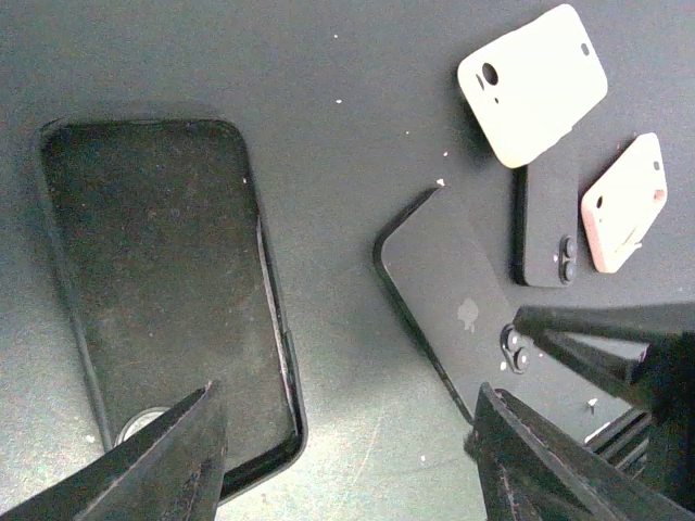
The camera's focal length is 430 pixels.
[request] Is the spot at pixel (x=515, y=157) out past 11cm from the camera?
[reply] yes
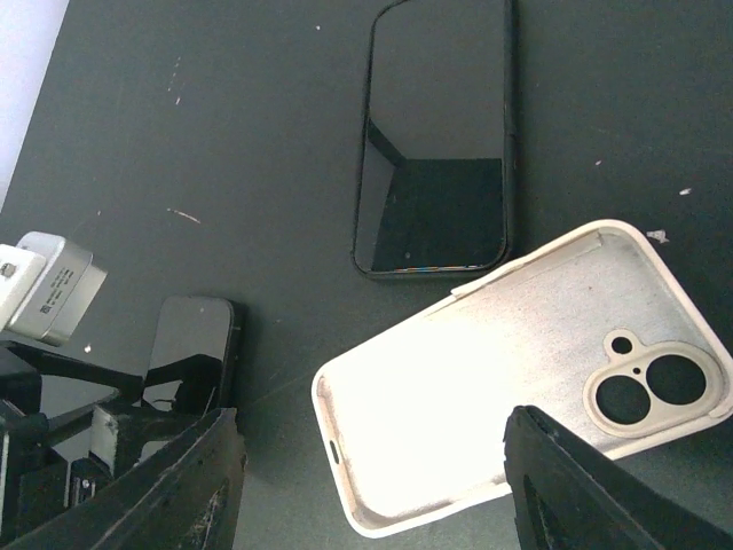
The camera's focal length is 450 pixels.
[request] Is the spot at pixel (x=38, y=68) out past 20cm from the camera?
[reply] yes
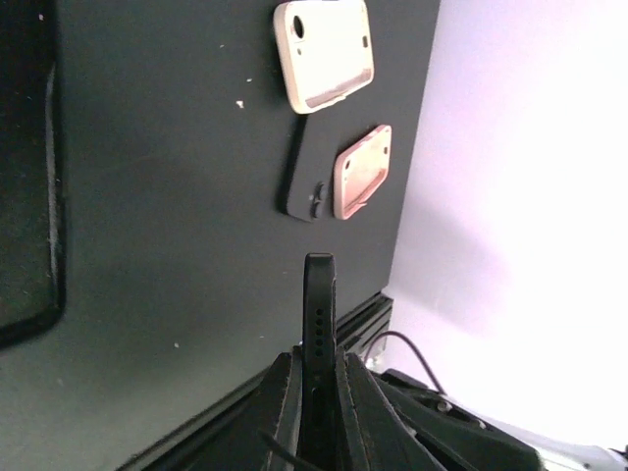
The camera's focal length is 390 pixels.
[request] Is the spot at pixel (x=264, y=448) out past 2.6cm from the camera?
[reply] yes
